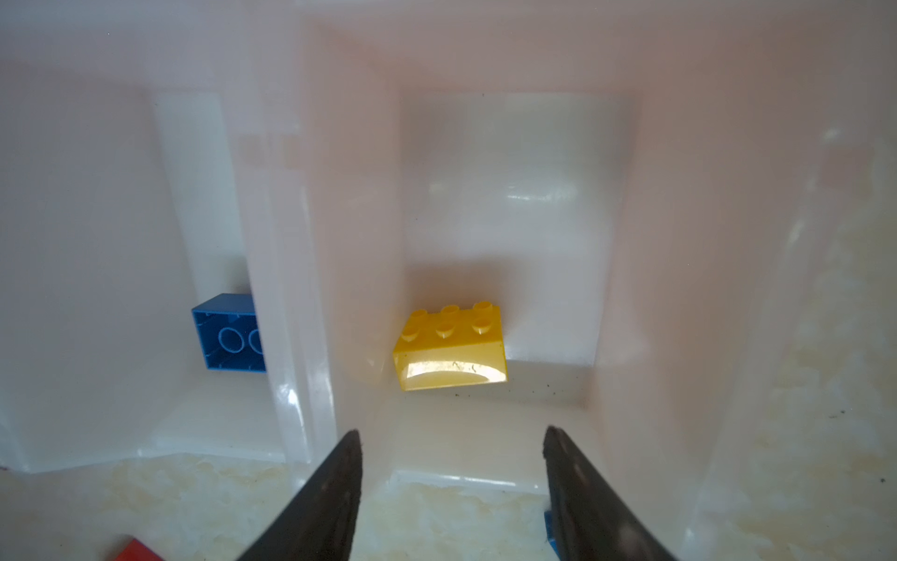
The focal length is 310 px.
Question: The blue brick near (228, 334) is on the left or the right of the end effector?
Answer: left

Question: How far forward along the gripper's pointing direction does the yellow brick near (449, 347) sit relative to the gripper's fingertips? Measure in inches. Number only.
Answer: 1.6

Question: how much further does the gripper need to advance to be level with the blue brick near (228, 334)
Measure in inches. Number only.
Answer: 2.6

